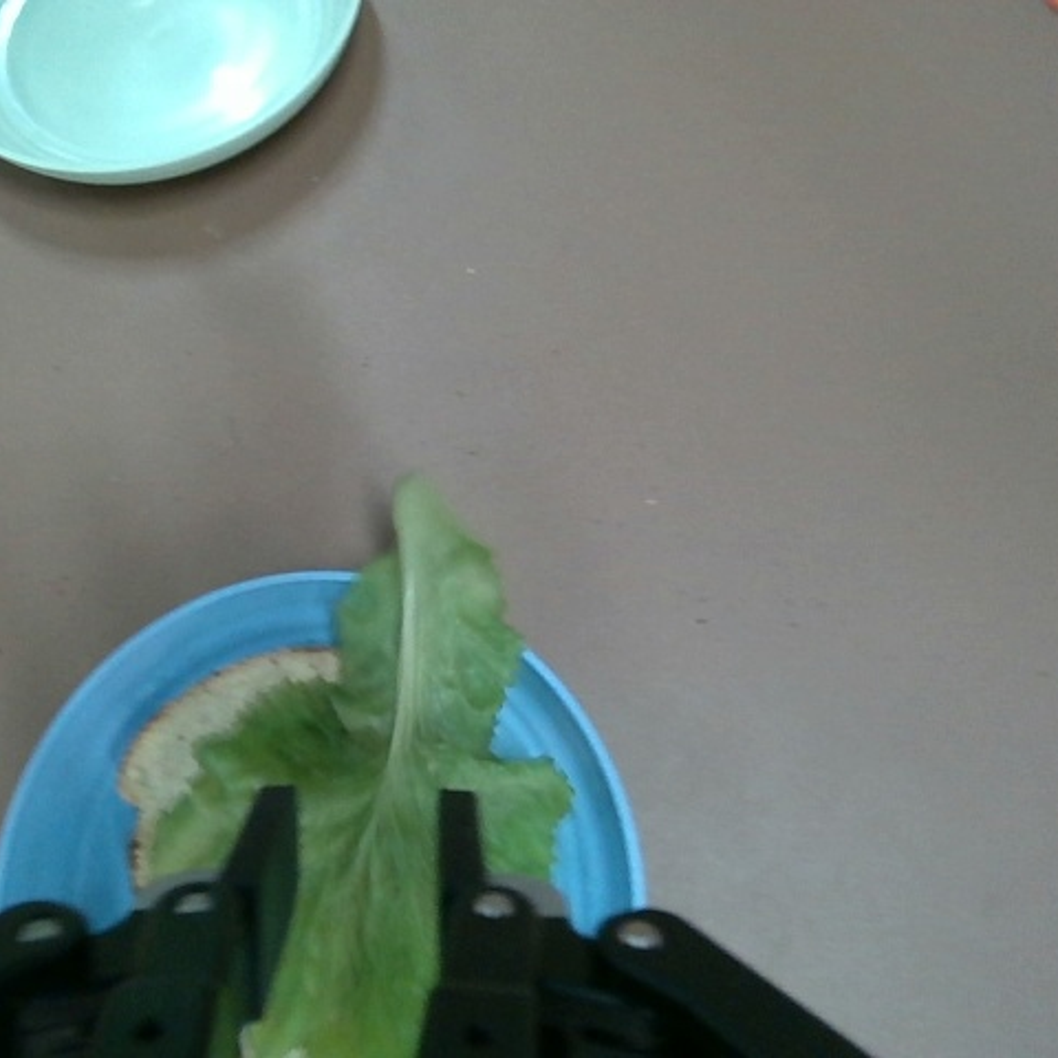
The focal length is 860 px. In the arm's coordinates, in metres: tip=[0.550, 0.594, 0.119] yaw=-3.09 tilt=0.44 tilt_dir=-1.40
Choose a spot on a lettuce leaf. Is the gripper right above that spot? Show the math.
Lettuce leaf: pixel (397, 750)
Where the gripper would land: (404, 833)
Error right in the image ≈ -0.002 m
Error up in the image ≈ 0.023 m
Image right, in the arm's axes = (cos(yaw), sin(yaw)) = (cos(-3.09), sin(-3.09)) = (-0.999, -0.052)
Image up, in the arm's axes = (-sin(yaw), cos(yaw)) = (0.052, -0.999)
Move = error right * image right + error up * image up = -0.002 * (-0.999, -0.052) + 0.023 * (0.052, -0.999) = (0.003, -0.023) m
Target = tip + move = (0.550, 0.594) + (0.003, -0.023) = (0.553, 0.571) m
Distance to move = sqrt(0.003^2 + (-0.023)^2) = 0.023 m
Lined up (within 0.02 m)? 0.023 >= 0.02, so no
